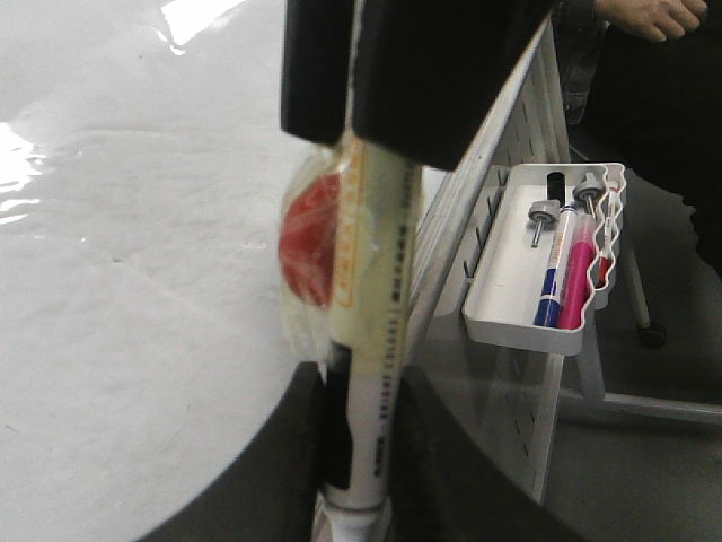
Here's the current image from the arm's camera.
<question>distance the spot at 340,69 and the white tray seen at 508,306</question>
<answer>36.9cm.</answer>
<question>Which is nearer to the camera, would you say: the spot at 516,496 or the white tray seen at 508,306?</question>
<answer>The spot at 516,496.</answer>
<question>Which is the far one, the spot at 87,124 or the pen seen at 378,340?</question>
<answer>The spot at 87,124.</answer>
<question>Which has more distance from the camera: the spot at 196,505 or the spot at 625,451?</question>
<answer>The spot at 625,451.</answer>
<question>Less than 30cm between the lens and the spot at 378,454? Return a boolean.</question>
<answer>True</answer>
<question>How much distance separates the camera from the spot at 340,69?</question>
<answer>10.0cm.</answer>
